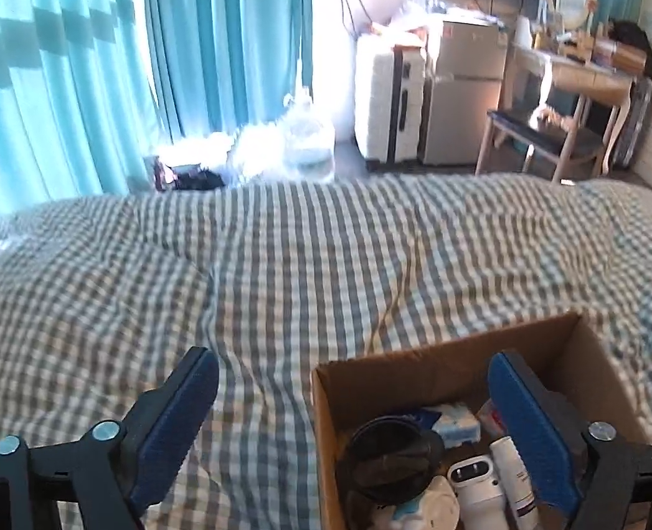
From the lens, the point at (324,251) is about forty-seven centimetres away.
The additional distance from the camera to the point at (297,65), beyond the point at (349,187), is one hundred thirty-nine centimetres.
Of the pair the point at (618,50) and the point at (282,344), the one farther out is the point at (618,50).
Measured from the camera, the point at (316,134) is one hundred fifty-five centimetres away.
